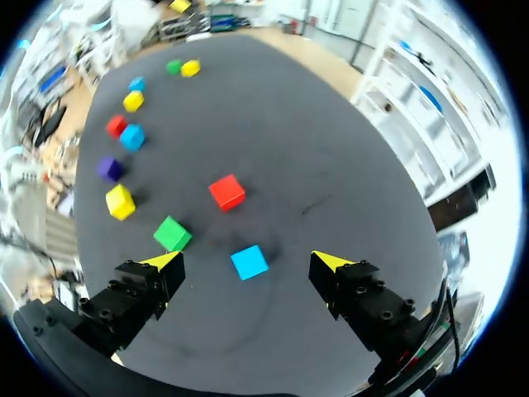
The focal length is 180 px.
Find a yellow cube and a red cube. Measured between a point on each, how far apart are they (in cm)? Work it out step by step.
Yellow cube: pixel (120, 203), depth ≈ 17.9 cm
Red cube: pixel (228, 193), depth ≈ 20.1 cm
Difference in the image plane ≈ 14.4 cm
Depth difference = 20.1 − 17.9 = 2.2 cm
Straight-line distance = √(difference in the image plane² + depth difference²) = √(14.4² + 2.2²) = 14.6 cm
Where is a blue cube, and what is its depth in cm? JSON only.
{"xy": [249, 260], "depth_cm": 17.2}
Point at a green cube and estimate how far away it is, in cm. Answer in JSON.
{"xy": [171, 235], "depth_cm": 17.3}
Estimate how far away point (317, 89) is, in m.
0.38
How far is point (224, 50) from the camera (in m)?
0.44
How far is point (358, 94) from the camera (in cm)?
117.6
